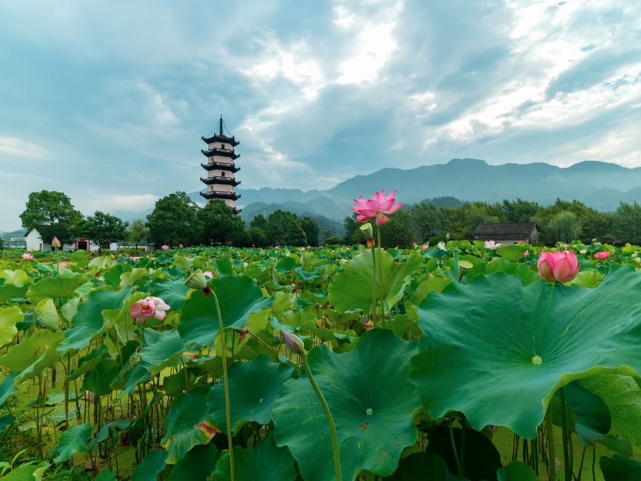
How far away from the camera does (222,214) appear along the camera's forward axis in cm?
3561

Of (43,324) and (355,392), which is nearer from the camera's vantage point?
(355,392)

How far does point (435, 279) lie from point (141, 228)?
53456 mm

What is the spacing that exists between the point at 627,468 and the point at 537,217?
45848 millimetres

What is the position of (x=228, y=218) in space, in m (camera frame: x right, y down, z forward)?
(-10.45, -2.53, 35.71)

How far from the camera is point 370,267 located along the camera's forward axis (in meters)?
1.06

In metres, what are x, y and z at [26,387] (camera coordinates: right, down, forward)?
(-1.56, 0.78, 1.70)

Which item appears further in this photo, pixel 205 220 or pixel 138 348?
pixel 205 220

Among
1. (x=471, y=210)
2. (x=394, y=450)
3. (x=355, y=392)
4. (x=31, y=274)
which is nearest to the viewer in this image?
(x=394, y=450)

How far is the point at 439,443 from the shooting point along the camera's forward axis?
710mm

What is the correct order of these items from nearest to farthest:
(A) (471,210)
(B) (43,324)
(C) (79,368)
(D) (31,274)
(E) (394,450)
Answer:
(E) (394,450) → (C) (79,368) → (B) (43,324) → (D) (31,274) → (A) (471,210)

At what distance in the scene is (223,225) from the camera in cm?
3513

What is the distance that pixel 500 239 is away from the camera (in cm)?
2953

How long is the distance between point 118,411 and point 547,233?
130ft

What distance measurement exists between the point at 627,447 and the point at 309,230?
48441mm

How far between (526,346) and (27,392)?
2.25m

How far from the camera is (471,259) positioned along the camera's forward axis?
138 cm

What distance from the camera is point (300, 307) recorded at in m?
1.76

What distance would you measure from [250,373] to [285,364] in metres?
0.11

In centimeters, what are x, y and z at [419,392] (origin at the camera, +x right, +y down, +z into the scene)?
(17, 25, 51)

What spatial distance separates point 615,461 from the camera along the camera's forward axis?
1.95ft

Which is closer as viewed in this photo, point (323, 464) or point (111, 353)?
point (323, 464)

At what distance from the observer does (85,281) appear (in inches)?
63.6
